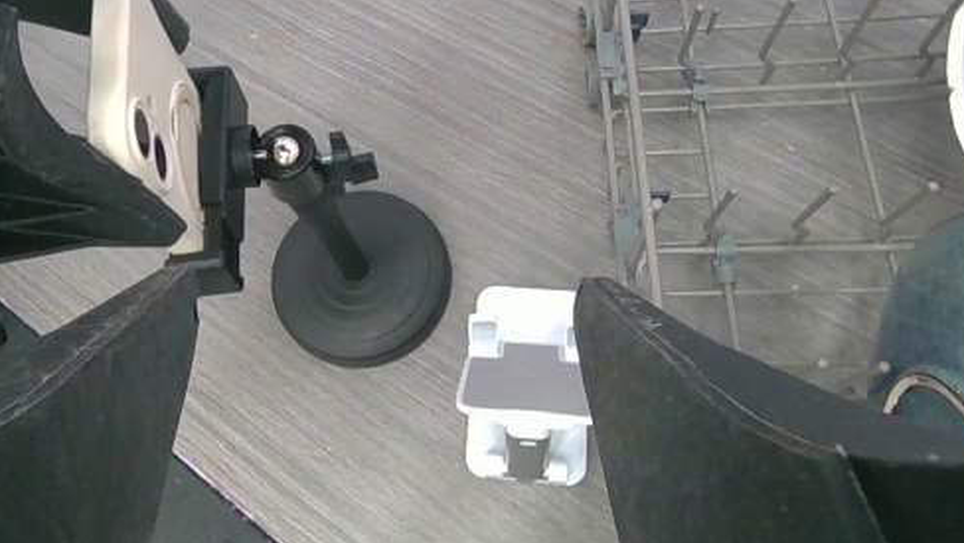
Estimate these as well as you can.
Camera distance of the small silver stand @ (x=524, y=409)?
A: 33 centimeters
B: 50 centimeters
A
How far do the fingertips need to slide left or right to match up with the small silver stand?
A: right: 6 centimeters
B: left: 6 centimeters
A
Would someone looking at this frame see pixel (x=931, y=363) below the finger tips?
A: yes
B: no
A
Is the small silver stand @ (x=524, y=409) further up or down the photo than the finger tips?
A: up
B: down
B
